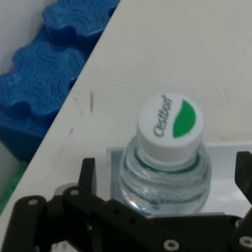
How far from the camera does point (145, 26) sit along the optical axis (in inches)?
17.43

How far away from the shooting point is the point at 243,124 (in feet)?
1.170

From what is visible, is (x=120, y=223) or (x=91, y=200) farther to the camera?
(x=91, y=200)

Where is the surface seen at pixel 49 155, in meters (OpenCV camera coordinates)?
(-0.084, 0.033, 0.349)

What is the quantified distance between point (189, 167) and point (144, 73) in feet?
0.820

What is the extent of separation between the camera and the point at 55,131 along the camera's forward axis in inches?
14.34

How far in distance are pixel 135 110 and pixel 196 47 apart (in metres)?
0.124

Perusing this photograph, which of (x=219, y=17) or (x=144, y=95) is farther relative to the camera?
(x=219, y=17)

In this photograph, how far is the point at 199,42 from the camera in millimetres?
422

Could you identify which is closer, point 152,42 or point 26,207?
point 26,207

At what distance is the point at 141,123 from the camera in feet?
0.493

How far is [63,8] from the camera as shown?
0.506 meters

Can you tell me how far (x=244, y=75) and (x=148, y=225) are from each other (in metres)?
0.331

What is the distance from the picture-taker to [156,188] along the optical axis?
0.174 metres

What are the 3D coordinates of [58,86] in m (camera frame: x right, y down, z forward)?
(-0.093, -0.054, 0.432)

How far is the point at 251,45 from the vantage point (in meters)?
0.414

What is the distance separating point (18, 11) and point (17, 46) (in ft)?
0.172

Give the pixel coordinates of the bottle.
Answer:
[169, 157]
